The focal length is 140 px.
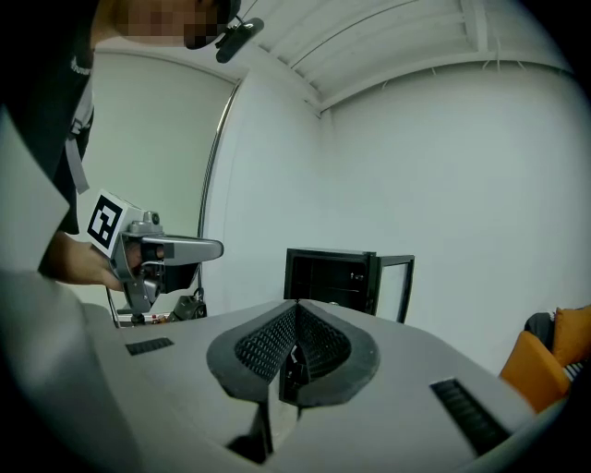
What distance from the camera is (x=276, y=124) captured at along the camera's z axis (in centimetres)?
105.7

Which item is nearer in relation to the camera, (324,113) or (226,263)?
(226,263)

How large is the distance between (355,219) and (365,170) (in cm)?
48.7

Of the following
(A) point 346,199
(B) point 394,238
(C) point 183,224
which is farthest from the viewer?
(A) point 346,199

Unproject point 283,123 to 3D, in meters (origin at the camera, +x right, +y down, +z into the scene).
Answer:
(-0.127, -1.052, 1.104)

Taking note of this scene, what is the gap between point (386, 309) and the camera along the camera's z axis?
1.732 ft

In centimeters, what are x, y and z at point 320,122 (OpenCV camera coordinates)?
(31.0, -143.4, 147.9)

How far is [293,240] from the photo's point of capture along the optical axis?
122.1 cm

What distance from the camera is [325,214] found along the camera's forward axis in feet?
4.895

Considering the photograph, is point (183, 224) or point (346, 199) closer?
point (183, 224)

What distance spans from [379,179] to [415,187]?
1.044 ft

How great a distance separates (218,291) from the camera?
79.4 cm

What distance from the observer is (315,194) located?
1.416 metres

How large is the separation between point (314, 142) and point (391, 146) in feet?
2.678

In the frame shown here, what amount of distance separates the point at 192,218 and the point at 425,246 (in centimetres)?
171.0

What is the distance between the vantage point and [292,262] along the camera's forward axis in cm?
65.7

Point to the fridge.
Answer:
[331, 276]

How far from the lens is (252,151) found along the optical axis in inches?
36.50
